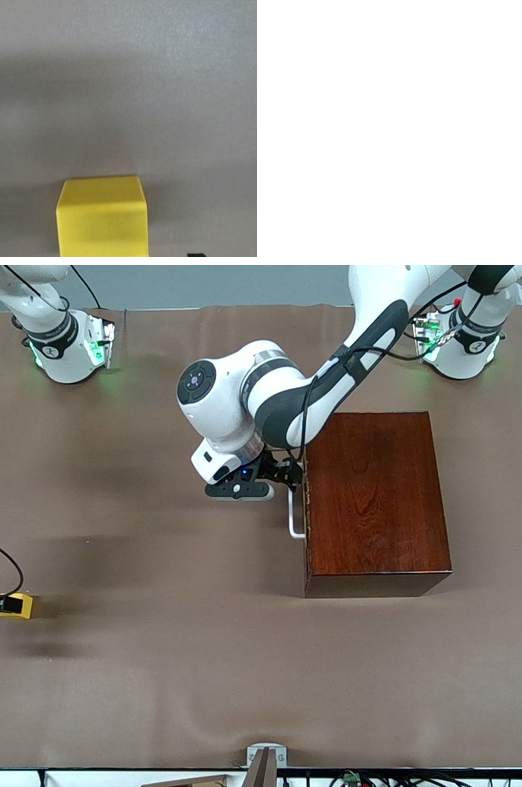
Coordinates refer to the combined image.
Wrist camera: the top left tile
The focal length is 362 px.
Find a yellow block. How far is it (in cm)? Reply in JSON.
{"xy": [102, 231], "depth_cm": 19.8}
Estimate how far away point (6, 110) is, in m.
0.233
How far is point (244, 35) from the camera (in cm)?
22.3
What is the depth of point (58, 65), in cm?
22.8
